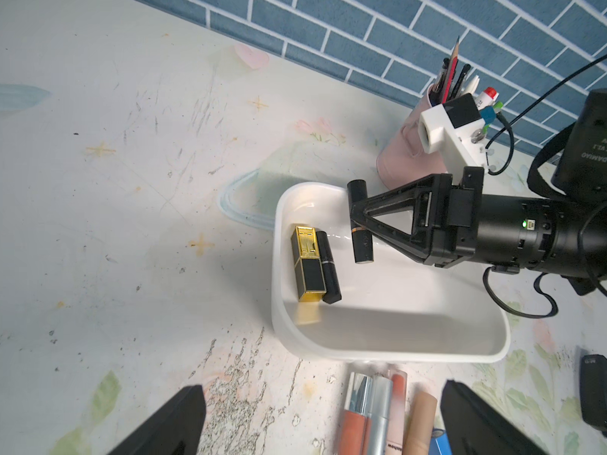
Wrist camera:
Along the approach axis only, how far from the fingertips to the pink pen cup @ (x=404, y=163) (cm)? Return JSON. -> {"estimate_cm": 30.1}
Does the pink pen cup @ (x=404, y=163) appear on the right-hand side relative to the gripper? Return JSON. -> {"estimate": true}
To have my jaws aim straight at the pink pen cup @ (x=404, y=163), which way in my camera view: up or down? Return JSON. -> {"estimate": "up"}
